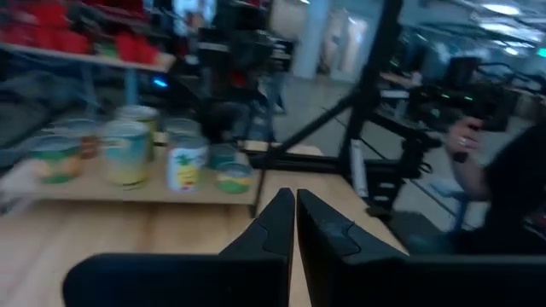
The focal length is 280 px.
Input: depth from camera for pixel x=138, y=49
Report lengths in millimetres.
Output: 2015 millimetres
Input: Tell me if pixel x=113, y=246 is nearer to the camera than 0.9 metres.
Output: Yes
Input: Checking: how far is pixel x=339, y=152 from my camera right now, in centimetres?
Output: 78.5 centimetres
